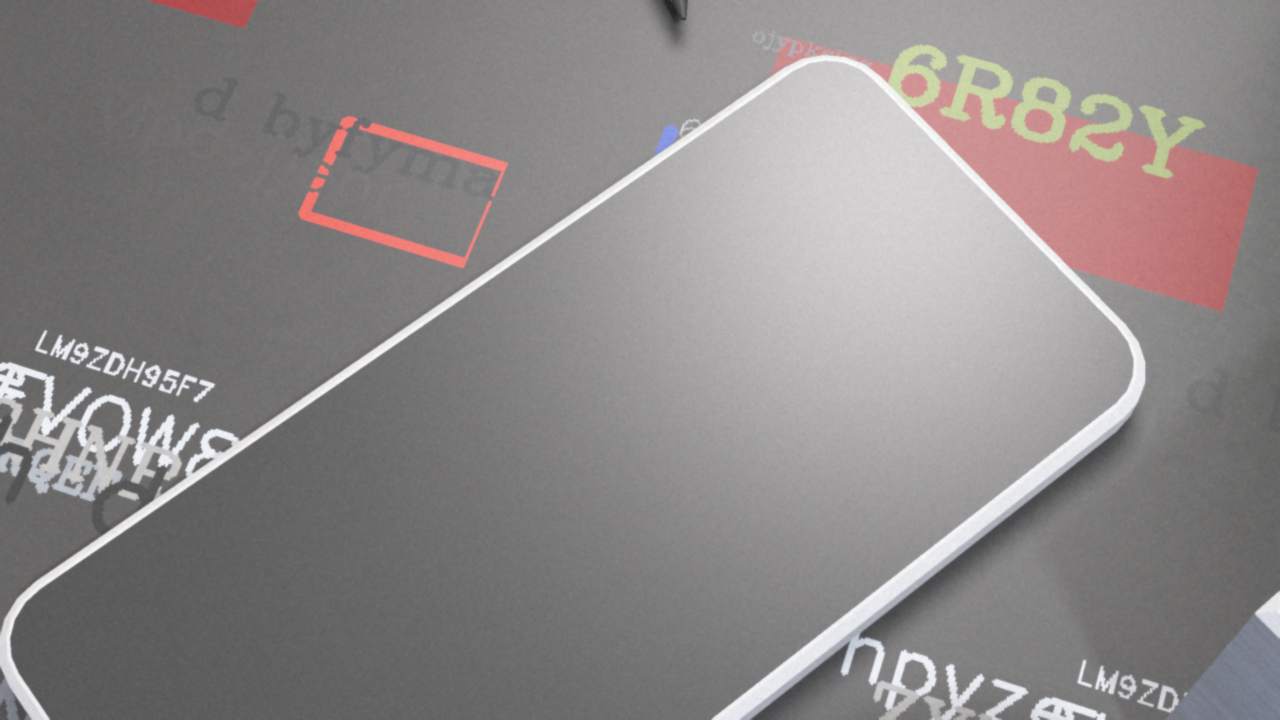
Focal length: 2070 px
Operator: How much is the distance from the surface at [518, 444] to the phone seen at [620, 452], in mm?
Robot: 15 mm
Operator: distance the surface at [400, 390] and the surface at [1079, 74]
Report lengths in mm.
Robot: 121 mm
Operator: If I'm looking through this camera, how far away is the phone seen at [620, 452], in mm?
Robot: 297 mm
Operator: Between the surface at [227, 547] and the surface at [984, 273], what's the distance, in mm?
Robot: 117 mm
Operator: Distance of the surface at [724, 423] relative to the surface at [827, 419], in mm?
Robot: 15 mm
